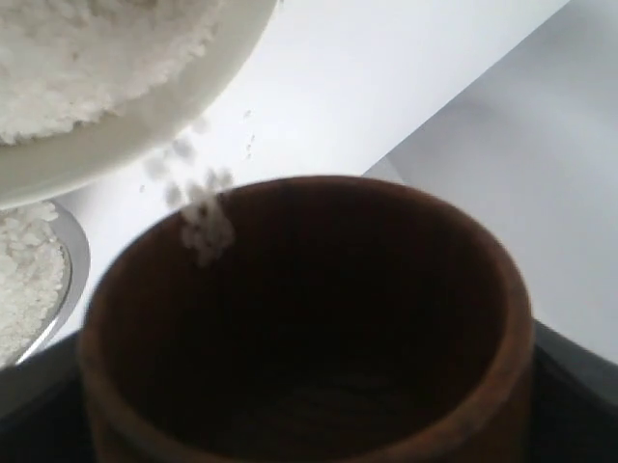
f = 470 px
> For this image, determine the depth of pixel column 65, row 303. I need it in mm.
236 mm
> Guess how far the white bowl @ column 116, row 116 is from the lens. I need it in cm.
14.5 cm
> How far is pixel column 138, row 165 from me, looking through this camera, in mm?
243 mm
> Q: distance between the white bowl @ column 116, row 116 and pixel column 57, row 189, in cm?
2.8 cm
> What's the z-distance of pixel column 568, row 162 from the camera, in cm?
52.4 cm
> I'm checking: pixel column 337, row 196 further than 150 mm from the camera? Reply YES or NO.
NO
